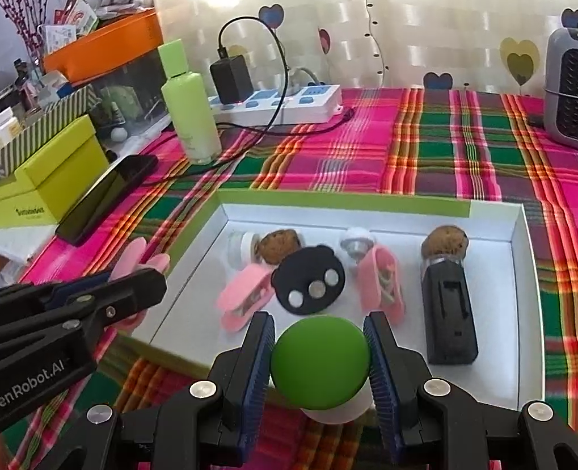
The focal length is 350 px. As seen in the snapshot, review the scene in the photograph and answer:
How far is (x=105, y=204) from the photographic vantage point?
1.249 ft

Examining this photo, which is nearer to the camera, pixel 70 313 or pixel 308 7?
pixel 70 313

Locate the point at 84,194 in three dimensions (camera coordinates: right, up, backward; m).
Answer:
(-0.311, 0.060, -0.462)

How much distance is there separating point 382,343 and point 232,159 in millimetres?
342

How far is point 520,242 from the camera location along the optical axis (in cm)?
19.1

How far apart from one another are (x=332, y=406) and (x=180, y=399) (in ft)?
0.155

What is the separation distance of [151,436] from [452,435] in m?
0.068

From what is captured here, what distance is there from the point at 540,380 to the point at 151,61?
2.240 feet

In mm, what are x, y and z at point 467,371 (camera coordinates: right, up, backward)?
(96, -75, -163)

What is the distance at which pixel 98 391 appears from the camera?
20.7cm

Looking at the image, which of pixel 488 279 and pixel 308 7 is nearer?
pixel 488 279

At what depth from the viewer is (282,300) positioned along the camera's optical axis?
0.689 feet

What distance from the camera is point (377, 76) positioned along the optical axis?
19.36 inches

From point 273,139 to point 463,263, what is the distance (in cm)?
27.9

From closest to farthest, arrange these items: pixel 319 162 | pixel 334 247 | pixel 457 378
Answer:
pixel 457 378 < pixel 334 247 < pixel 319 162

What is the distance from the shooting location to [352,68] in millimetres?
500

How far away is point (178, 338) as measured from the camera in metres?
0.227

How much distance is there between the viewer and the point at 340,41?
1.564ft

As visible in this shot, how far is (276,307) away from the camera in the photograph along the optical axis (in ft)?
0.747

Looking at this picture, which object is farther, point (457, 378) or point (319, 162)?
point (319, 162)

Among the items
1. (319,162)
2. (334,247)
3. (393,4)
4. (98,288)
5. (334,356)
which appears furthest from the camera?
(393,4)

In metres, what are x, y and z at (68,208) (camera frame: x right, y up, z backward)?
(-0.320, 0.038, -0.433)

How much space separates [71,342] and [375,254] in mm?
172
